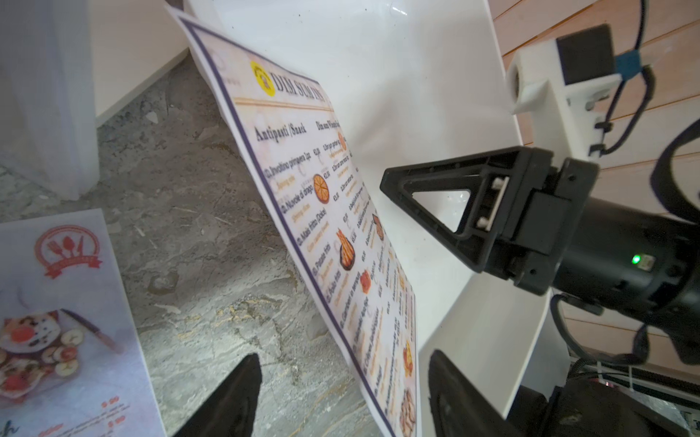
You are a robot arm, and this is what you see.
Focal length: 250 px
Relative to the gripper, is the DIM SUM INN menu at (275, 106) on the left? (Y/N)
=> Y
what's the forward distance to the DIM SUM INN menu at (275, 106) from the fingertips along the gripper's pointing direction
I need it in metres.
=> 0.048
